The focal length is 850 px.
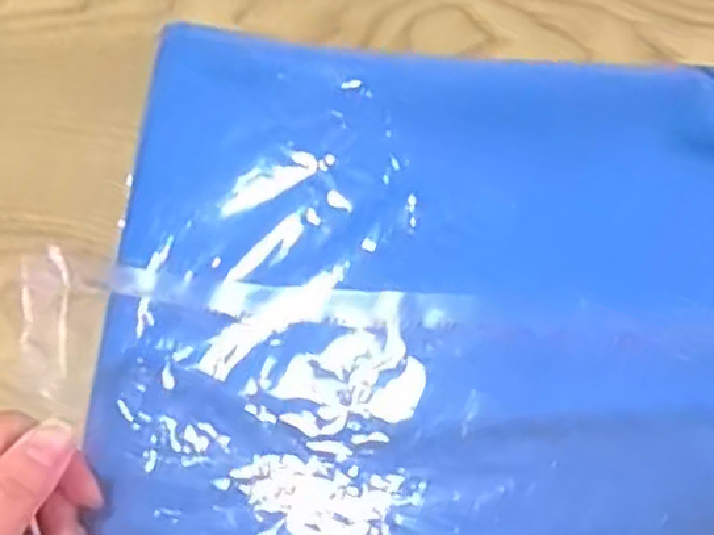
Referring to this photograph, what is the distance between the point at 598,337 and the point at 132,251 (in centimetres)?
19.2

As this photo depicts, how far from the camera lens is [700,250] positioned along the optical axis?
34.3 cm

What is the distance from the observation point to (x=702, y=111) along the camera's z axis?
0.367 m

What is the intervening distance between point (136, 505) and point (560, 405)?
16.6 centimetres

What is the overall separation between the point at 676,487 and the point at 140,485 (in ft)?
0.660

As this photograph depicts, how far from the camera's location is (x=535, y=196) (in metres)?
0.361

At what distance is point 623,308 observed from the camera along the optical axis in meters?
0.337

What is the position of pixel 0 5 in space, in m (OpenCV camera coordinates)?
(-0.177, -0.128, 0.476)

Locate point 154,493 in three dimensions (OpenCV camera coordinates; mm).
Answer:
(-75, 85, 320)

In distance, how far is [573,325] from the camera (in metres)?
0.336

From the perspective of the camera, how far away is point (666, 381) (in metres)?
0.320

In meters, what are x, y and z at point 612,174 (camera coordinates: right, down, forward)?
(0.108, -0.038, 0.360)

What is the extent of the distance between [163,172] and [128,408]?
10.1 cm

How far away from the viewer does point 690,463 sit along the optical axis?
11.91 inches

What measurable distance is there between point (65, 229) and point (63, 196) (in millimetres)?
17

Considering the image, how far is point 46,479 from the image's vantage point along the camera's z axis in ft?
0.978

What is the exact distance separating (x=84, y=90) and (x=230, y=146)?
4.32 inches

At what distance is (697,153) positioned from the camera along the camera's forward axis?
36.0cm
